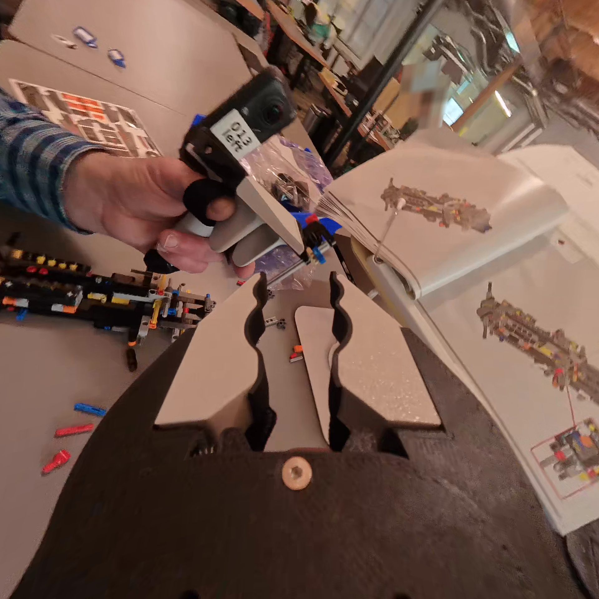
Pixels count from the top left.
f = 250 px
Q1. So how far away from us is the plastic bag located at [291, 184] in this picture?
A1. Close to 41.0 cm.

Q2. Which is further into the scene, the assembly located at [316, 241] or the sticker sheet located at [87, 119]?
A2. The sticker sheet sits farther back.

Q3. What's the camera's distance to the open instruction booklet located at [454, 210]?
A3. 29.8 cm from the camera.

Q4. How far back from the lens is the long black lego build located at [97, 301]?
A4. Looks like 26.9 cm.

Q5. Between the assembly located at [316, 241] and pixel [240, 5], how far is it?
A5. Roughly 201.8 cm in a straight line.

